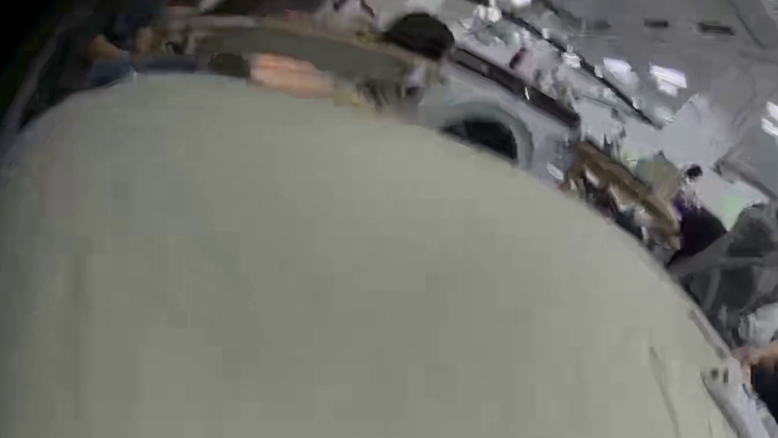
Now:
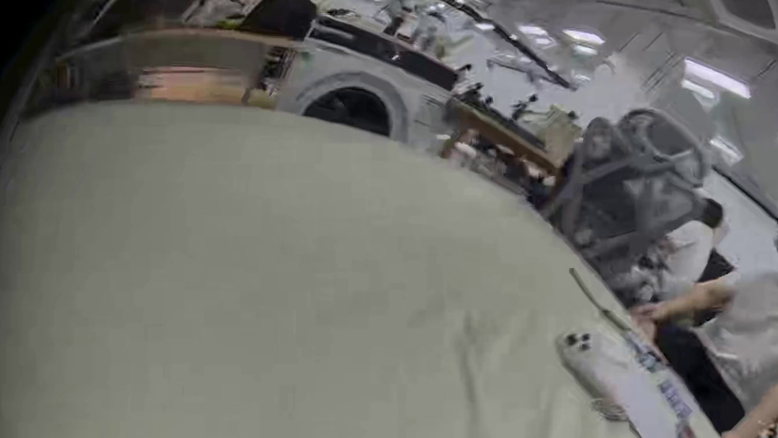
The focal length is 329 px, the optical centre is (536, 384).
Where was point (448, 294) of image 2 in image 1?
[636, 331]
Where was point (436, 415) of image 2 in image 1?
[660, 421]
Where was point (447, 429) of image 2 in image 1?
[667, 432]
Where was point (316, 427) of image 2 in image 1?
[608, 418]
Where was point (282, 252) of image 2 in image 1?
[531, 276]
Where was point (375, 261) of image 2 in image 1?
[588, 296]
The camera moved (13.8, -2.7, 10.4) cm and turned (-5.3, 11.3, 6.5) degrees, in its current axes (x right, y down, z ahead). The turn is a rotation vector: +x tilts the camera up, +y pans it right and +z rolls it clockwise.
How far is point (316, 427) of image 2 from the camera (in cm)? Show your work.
Same point in image 1: (608, 418)
Lens distortion: too large to triangulate
Depth by eye ≈ 16.8 cm
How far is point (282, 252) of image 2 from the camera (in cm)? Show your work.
Same point in image 1: (531, 276)
Lens distortion: too large to triangulate
Depth by eye ≈ 22.0 cm
